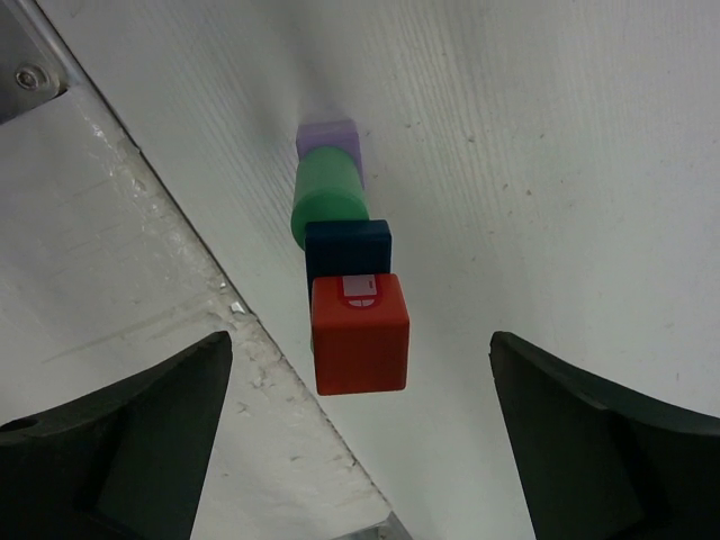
In the real world, how wide is the red wood block at pixel x=361, y=321, in cm? Digits only.
2.9

For this photo, is the red wood block at pixel x=361, y=321 or the pale purple block at pixel x=339, y=134 closer to the camera?
red wood block

Camera-to-green cylinder at pixel x=329, y=186 range, in cm? Digits only.
16.0

